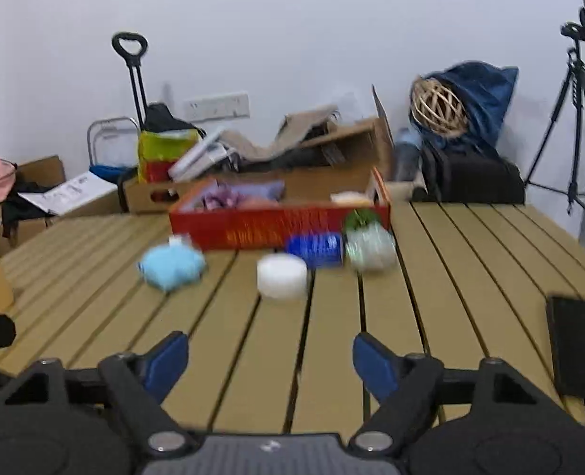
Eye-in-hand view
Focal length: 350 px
The spot at pixel 85,163 is at a depth of 141.8 centimetres.
Measured from the camera, the spot at pixel 451,128 is 97.2 centimetres away.
The depth of the spot at pixel 467,308 is 35.4 centimetres.
distance from the spot at pixel 87,183 to the spot at pixel 451,128 is roughly 125.6 centimetres
